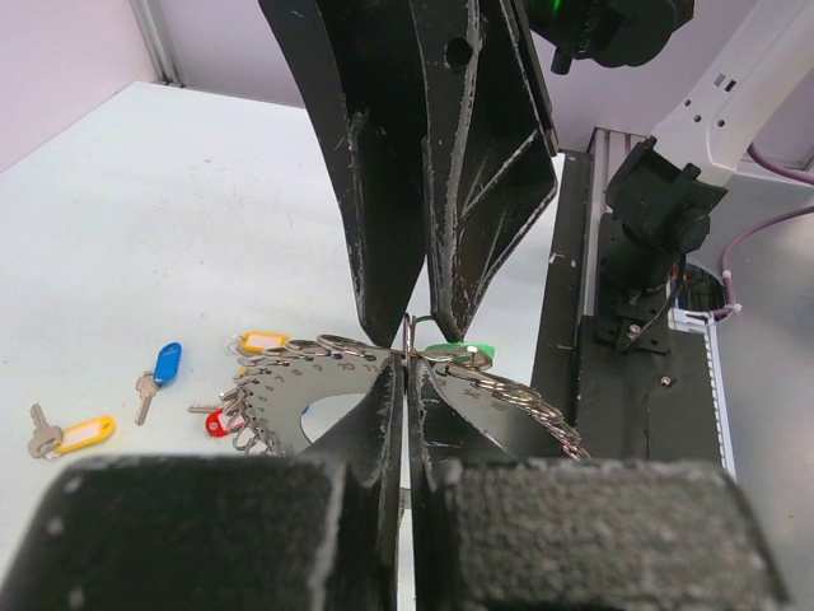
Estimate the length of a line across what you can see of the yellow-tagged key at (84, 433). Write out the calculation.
Physical span ≈ 4.3 cm
Opposite edges: (61, 442), (115, 423)
Span in the image = √((115 - 61)² + (442 - 423)²) = 57 px
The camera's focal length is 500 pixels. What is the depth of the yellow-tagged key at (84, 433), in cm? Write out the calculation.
Depth = focal length · physical span / span in the image = 500 · 4.3 / 57 = 37.7 cm
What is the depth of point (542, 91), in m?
0.174
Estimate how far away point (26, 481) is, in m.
0.378
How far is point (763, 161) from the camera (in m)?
0.435
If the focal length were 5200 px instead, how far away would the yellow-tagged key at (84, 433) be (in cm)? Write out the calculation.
Depth = focal length · physical span / span in the image = 5200 · 4.3 / 57 = 392.3 cm
